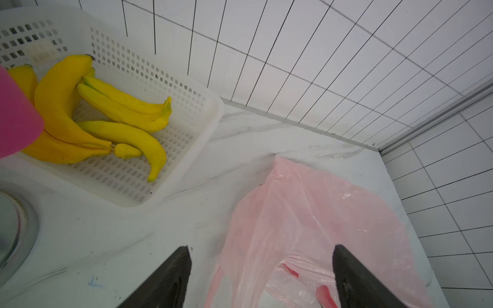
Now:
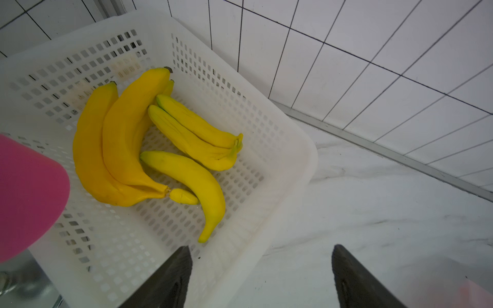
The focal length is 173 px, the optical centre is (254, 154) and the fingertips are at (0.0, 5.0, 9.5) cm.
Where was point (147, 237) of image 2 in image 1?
[99, 186]
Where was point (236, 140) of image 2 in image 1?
[166, 103]
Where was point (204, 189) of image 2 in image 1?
[145, 143]
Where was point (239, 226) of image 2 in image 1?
[179, 166]
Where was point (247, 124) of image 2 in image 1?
[172, 96]
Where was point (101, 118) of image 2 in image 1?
[29, 90]
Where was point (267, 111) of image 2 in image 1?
[186, 81]
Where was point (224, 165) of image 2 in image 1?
[160, 124]
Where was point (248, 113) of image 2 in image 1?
[172, 86]
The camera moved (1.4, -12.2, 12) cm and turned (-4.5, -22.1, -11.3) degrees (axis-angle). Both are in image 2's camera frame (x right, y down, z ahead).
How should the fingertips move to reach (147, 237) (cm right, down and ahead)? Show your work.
Same point in image 1: (99, 186)
Lens distortion: small
Corrected for the turn = (99, 186) rotated by (4.5, 22.1, 11.3) degrees = (191, 148)
Disparity in y = 148 − 237 = -89 px
Pixels from centre = 148 − 154 = -6 px
Depth = (focal length × move down − pixels from centre × move ahead) ÷ disparity = (173 × (-12.2) − (-6) × 12) ÷ (-89) = (-2110.6 − (-72)) ÷ (-89) = -2038.6 ÷ (-89) = 22.9 cm
Right of the camera ≈ -14.3 cm
Down from the camera ≈ 10.3 cm
From the fingertips = (right, down, depth) − fingertips = (-14.3, 10.3, 22.9) − (0.0, 5.0, 9.5) = (-14.3, 5.3, 13.4) cm
Between the fingers? no
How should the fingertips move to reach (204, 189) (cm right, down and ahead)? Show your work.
Same point in image 1: (145, 143)
Lens distortion: small
Corrected for the turn = (145, 143) rotated by (4.5, 22.1, 11.3) degrees = (227, 119)
Disparity in y = 119 − 189 = -70 px
Pixels from centre = 119 − 154 = -35 px
Depth = (focal length × move down − pixels from centre × move ahead) ÷ disparity = (173 × (-12.2) − (-35) × 12) ÷ (-70) = (-2110.6 − (-420)) ÷ (-70) = -1690.6 ÷ (-70) = 24.2 cm
Right of the camera ≈ -6.9 cm
Down from the camera ≈ 4.6 cm
From the fingertips = (right, down, depth) − fingertips = (-6.9, 4.6, 24.2) − (0.0, 5.0, 9.5) = (-6.9, -0.4, 14.7) cm
Between the fingers? no
